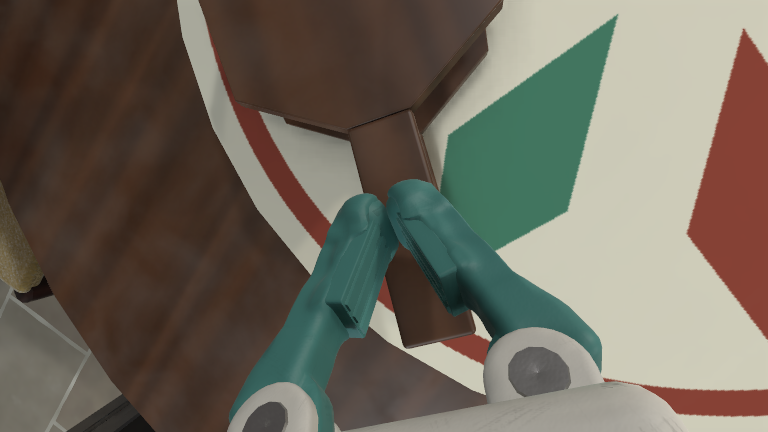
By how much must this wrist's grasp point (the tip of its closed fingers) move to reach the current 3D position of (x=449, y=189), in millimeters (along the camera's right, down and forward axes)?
(35, -14, 92)

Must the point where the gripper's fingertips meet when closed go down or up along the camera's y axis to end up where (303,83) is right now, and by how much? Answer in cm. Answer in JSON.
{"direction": "up", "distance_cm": 5.5}

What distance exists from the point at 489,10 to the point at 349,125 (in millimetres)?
70

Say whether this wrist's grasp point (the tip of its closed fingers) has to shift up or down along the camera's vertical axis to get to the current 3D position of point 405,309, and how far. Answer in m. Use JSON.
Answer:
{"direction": "down", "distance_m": 0.036}

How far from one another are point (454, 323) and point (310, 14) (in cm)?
14.2

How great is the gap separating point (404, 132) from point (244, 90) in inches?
2.98

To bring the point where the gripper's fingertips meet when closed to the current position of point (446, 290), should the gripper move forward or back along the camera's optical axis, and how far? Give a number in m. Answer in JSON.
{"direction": "back", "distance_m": 0.036}

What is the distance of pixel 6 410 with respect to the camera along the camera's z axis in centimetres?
126.7

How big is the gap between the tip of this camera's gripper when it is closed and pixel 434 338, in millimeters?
51

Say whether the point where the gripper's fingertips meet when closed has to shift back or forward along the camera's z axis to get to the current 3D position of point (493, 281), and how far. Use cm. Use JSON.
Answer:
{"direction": "back", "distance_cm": 4.4}

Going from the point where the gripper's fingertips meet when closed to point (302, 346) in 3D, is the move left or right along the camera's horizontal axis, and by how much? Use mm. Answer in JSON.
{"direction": "left", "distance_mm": 21}

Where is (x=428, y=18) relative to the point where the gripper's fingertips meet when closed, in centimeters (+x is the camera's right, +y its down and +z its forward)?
(1.5, -7.8, 2.6)

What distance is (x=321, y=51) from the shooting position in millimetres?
158

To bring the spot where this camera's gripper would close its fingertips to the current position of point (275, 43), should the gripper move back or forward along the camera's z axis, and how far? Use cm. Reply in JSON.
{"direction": "forward", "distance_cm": 4.0}

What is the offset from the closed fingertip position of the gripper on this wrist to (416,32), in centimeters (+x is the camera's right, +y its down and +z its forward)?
(1.1, -7.3, 2.7)

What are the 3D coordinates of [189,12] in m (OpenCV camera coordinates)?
(-0.121, -0.126, 0.229)

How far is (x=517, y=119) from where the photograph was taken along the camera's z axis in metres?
0.206

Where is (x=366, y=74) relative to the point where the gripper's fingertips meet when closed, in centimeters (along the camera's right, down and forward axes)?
(-1.0, -5.7, 2.9)

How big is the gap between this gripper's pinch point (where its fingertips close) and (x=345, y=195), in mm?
106

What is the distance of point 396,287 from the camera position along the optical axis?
141 mm
